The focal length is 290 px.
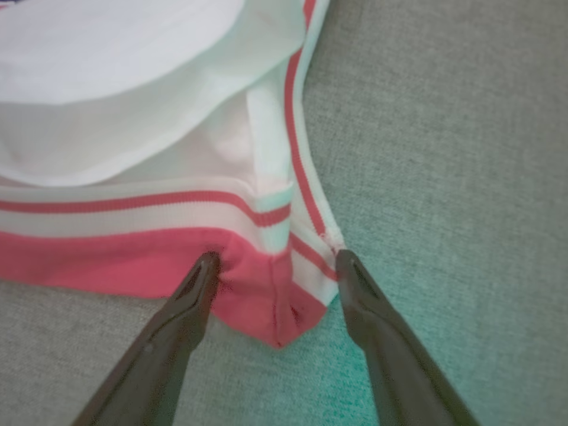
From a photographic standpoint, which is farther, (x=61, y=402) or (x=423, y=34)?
(x=423, y=34)

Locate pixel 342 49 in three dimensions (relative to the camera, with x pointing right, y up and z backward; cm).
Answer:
(2.4, 6.7, -12.6)

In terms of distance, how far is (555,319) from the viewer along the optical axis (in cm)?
11.3

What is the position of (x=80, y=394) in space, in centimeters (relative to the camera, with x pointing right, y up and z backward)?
(-7.7, -6.8, -9.9)

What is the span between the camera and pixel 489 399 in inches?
4.19

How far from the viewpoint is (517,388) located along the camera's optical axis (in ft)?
0.354

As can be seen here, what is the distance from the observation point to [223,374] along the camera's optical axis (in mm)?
103

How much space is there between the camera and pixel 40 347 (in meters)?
0.100

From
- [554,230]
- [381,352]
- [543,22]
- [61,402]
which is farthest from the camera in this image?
[543,22]

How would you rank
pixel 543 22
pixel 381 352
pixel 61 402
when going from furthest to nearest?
pixel 543 22 > pixel 61 402 > pixel 381 352

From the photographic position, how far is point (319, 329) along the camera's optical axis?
0.107 metres

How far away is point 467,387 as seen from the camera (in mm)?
106

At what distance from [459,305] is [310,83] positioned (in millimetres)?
104

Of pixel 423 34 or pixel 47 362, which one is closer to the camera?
pixel 47 362

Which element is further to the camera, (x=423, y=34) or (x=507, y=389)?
(x=423, y=34)

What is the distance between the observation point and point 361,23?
0.423 feet

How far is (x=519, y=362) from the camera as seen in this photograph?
10.9cm

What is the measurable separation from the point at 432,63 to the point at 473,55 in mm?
20

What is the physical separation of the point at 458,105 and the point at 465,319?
86mm

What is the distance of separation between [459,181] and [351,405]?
0.097 meters

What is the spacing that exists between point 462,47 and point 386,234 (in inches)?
3.54

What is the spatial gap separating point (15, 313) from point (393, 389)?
132 millimetres

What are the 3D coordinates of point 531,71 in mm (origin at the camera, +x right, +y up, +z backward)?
(109, 62, -133)
